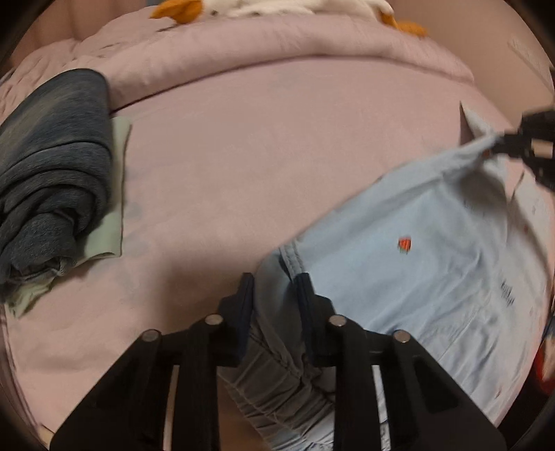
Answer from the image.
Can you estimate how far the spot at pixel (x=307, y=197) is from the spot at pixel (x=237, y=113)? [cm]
Close to 11.7 cm.

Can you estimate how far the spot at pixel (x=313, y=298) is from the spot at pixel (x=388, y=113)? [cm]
Close to 25.0 cm.

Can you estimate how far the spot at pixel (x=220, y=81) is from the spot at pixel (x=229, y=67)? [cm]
Close to 3.7 cm.

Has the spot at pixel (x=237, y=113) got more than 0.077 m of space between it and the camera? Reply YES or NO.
YES.

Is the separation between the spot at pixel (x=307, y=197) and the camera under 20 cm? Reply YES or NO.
YES.

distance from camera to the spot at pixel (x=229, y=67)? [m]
0.226 m.

